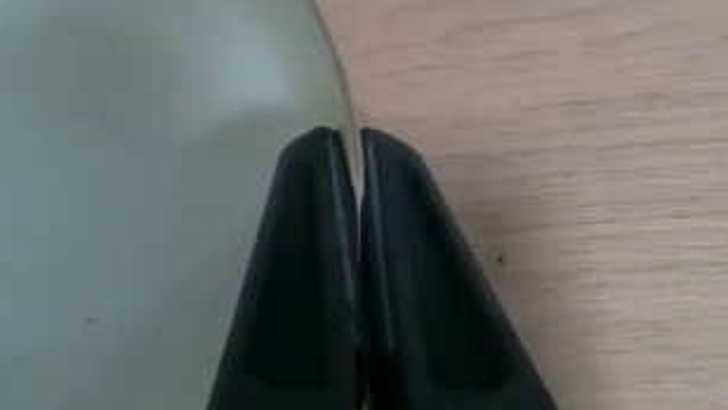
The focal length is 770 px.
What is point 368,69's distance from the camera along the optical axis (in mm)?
159

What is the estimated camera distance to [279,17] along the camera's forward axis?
5.79 inches

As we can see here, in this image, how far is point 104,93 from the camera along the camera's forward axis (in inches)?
6.02

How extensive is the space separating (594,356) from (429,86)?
0.060 meters

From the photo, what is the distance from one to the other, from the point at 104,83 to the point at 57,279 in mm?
41

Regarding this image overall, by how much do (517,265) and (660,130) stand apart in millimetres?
38

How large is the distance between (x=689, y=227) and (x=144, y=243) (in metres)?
0.103

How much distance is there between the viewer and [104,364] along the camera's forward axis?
0.147m

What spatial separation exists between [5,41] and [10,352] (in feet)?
0.211

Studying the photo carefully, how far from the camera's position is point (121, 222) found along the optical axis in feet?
0.493

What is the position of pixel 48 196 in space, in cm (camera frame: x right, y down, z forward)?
(-6.4, -0.2, 15.2)

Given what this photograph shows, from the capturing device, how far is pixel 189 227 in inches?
5.88

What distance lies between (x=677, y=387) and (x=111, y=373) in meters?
0.103

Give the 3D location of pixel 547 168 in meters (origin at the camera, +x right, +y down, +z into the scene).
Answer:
(0.035, -0.007, 0.153)

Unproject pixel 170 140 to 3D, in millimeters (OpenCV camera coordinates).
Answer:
(-39, -13, 151)

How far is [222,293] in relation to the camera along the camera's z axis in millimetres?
147

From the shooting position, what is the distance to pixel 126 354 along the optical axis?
0.483 feet

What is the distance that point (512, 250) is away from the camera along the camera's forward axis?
0.150 m
